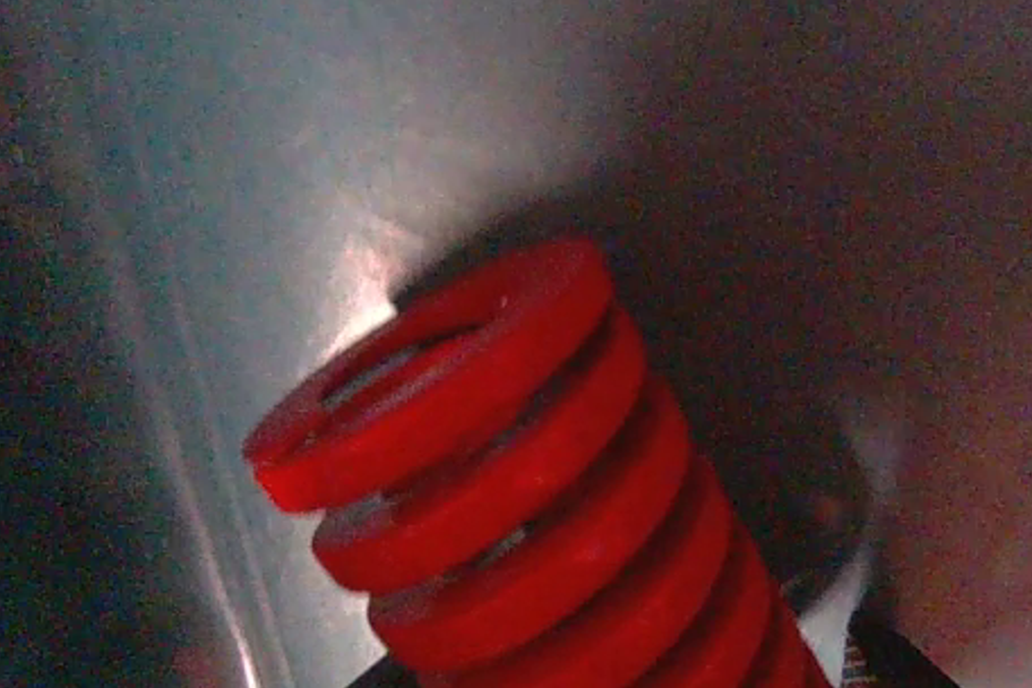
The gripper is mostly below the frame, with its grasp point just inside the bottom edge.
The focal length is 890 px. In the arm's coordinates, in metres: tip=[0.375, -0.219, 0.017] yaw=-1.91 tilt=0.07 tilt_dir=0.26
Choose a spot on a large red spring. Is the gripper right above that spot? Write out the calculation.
Large red spring: pixel (566, 582)
Where the gripper would land: (646, 678)
Gap right in the image ~ -0.004 m
Gap up in the image ~ 0.030 m
Image right, in the arm's axes = (cos(yaw), sin(yaw)) = (cos(-1.91), sin(-1.91)) = (-0.333, -0.943)
Image up, in the arm's axes = (-sin(yaw), cos(yaw)) = (0.943, -0.333)
Move = gap right * image right + gap up * image up = -0.004 * (-0.333, -0.943) + 0.030 * (0.943, -0.333) = (0.030, -0.006) m
Target = tip + move = (0.375, -0.219) + (0.030, -0.006) = (0.405, -0.225) m
Distance to move = sqrt(0.030**2 + (-0.006)**2) = 0.031 m
Lined up (within 0.02 m)? 0.031 >= 0.02, so no
